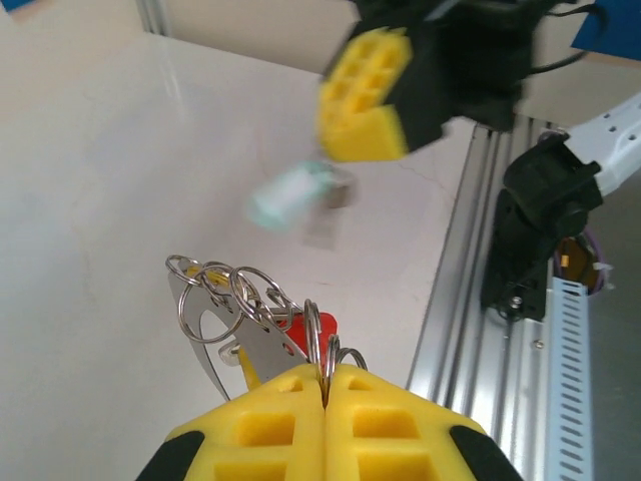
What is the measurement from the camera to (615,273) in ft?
1.60

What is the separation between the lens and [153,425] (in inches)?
14.19

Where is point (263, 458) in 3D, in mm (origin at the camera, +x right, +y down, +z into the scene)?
(-9, 33, 60)

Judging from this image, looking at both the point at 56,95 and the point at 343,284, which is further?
the point at 56,95

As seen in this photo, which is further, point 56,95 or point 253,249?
point 56,95

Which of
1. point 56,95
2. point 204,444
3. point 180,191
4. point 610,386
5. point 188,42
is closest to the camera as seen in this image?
point 204,444

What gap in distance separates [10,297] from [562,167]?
603 millimetres

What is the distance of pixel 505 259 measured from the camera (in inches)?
18.90

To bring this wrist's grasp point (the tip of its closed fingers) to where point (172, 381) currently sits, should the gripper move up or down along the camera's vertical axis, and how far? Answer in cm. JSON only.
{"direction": "down", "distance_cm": 10.4}

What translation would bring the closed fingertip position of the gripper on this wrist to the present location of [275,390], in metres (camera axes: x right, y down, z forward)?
(-0.011, -0.005, -0.015)

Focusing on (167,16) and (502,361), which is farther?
(167,16)

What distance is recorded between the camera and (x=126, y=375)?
1.272ft

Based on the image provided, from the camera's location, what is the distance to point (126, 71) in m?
0.73

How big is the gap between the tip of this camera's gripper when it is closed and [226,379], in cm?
32.7

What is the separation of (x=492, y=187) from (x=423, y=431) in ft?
1.88

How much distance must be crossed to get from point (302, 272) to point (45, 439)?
0.29 metres

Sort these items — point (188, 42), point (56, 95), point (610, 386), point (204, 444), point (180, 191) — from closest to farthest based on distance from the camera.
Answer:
1. point (204, 444)
2. point (610, 386)
3. point (180, 191)
4. point (56, 95)
5. point (188, 42)

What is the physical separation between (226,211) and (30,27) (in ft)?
1.49

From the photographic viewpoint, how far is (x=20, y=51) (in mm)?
611

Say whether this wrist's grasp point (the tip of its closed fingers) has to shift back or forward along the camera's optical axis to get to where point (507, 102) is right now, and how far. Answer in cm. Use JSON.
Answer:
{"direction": "forward", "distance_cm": 10.1}

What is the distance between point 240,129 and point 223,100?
89 mm

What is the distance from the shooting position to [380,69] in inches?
7.38

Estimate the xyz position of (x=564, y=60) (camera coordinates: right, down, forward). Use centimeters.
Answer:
(37.5, -27.6, 60.1)

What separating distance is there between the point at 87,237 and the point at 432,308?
42.9 cm

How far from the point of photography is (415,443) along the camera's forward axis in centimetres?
6.0

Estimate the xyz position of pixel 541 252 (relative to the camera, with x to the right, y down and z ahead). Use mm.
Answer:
(252, 14, 447)

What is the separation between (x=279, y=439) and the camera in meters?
0.07
